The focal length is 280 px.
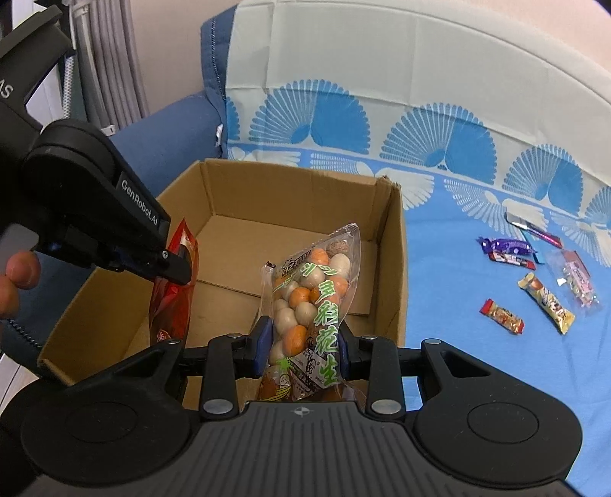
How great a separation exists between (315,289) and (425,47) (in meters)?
0.577

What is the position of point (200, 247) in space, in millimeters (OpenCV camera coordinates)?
(-149, -12, 393)

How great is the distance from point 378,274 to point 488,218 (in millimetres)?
313

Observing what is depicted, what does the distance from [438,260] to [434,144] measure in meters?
0.286

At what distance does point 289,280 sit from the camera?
153 millimetres

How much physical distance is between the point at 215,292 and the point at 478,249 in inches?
16.51

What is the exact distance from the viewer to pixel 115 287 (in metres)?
0.253

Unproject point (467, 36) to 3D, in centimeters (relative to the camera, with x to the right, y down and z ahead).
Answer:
(33.7, -45.1, 38.1)

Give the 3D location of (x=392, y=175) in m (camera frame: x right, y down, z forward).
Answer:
(0.189, -0.171, 0.571)

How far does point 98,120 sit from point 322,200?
75.2cm

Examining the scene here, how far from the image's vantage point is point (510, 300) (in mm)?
345

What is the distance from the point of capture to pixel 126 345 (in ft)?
0.887

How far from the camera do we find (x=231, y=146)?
24.71 inches

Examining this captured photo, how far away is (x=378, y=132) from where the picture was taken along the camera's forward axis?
556mm

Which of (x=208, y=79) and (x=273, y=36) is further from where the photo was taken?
(x=208, y=79)

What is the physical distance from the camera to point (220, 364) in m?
0.075

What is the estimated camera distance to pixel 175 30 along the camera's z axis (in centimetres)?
64.0

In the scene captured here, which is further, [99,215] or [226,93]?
[226,93]

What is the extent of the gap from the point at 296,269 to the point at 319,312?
0.114 feet

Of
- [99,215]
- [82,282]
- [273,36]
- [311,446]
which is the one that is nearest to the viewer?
[311,446]

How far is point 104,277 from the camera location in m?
0.237

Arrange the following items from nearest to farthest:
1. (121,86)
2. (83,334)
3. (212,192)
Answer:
(83,334) → (212,192) → (121,86)

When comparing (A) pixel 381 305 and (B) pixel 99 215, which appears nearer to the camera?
(B) pixel 99 215
